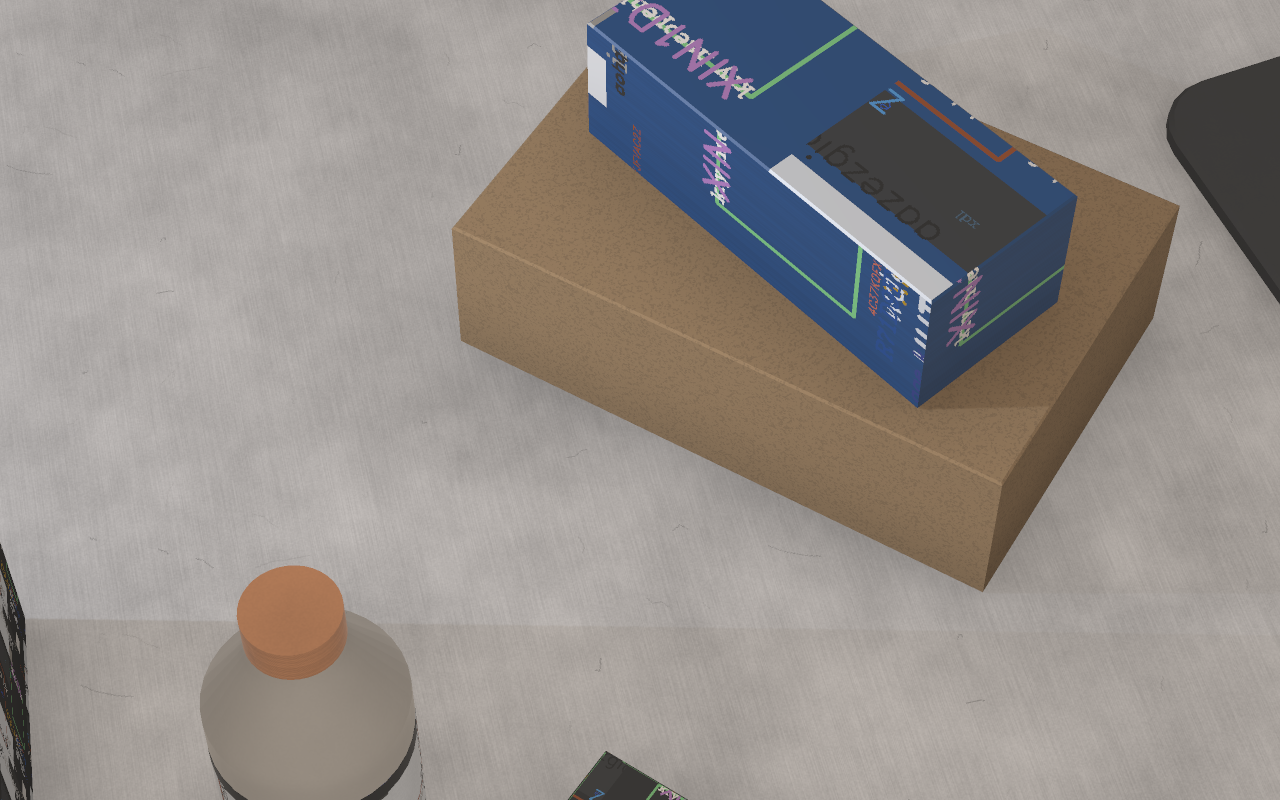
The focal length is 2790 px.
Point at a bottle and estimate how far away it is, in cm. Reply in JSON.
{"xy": [309, 699], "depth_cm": 79.1}
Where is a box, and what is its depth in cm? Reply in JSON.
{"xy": [834, 177], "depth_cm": 91.9}
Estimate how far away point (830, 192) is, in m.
0.915
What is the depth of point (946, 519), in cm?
94.6
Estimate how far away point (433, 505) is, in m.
0.989
